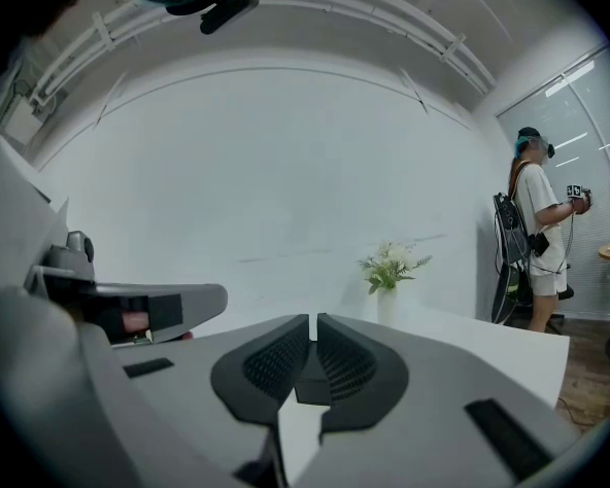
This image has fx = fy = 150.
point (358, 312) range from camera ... 52.5 cm.
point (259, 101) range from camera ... 53.3 cm.
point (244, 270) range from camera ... 47.1 cm.
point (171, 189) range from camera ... 44.7 cm.
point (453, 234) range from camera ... 65.7 cm.
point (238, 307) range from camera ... 45.9 cm.
